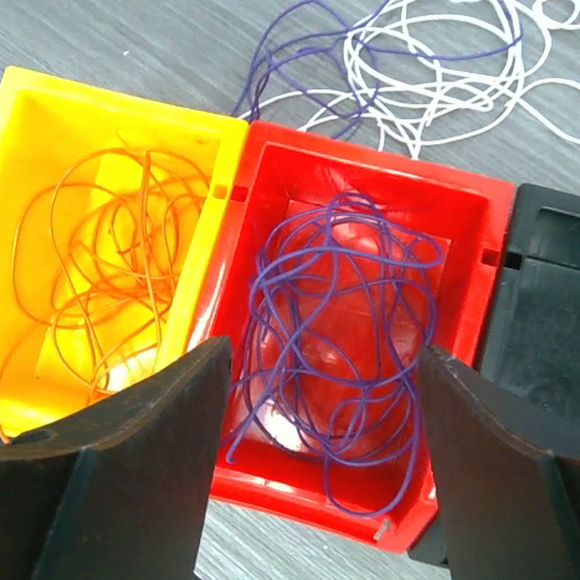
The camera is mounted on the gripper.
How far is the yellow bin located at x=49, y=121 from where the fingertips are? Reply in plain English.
Distance from the claw tips to the yellow bin located at x=49, y=121 is estimated at 7.6 inches.
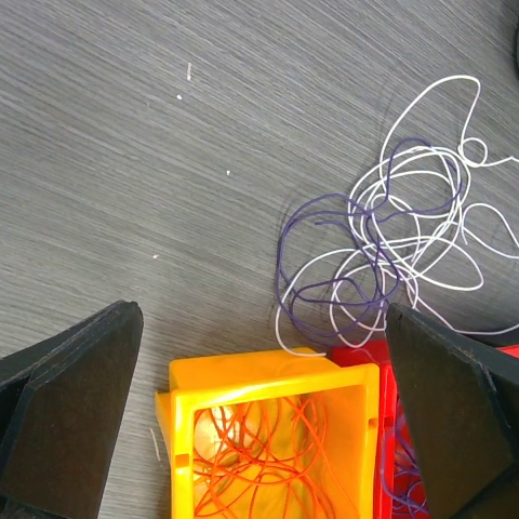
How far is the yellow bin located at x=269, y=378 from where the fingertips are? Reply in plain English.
Distance from the claw tips to the yellow bin located at x=269, y=378 is estimated at 3.3 inches.
